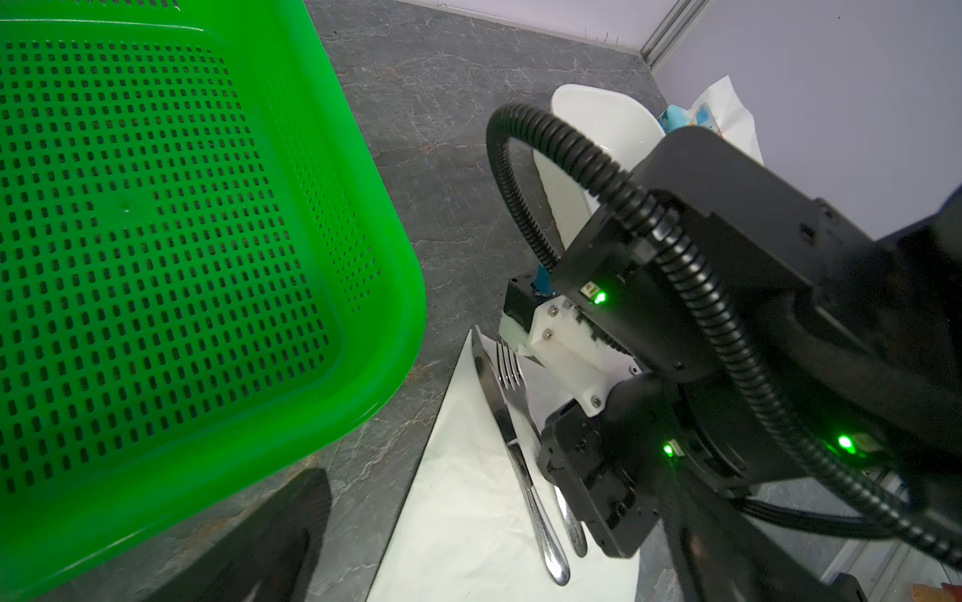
How close are the fingertips to the fork, distance-wise?
Answer: roughly 0.198m
Is the napkin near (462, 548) to the gripper's left or to its right?
Answer: left
can u tell if the knife near (552, 555) is left or right of gripper
Answer: right
Depth estimate for the knife near (552, 555), please.
Answer: roughly 0.251m
How far should the end effector advance along its axis to be level with the napkin?
Answer: roughly 0.073m
